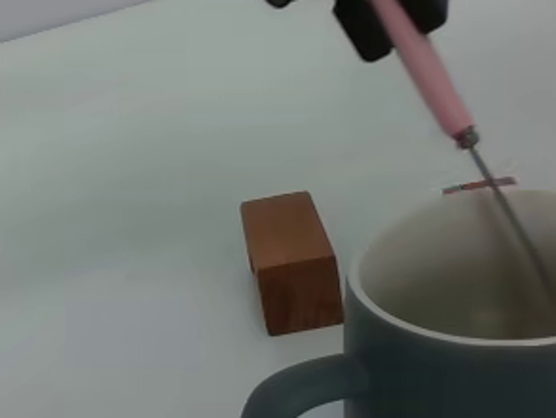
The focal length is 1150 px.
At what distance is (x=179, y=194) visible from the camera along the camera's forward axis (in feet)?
1.837

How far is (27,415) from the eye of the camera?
16.00 inches

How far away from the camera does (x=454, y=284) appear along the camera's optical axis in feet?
1.033

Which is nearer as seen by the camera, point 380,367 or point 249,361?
point 380,367

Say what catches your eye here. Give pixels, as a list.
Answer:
- pink spoon (412, 61)

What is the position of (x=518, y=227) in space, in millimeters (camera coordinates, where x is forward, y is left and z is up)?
(312, -64, -5)

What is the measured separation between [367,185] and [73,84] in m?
0.275

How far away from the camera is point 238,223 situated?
52.3 centimetres

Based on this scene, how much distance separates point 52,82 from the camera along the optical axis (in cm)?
75.3

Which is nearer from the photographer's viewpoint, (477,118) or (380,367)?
(380,367)

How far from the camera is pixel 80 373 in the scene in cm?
42.7

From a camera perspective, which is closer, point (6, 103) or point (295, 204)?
point (295, 204)

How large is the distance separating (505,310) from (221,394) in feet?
0.411

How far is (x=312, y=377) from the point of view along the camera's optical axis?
293mm

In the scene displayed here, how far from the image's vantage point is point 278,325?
1.411 ft

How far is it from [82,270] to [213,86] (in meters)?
0.228

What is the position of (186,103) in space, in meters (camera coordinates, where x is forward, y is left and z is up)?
(0.678, 0.054, 0.063)

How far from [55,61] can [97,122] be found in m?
0.143
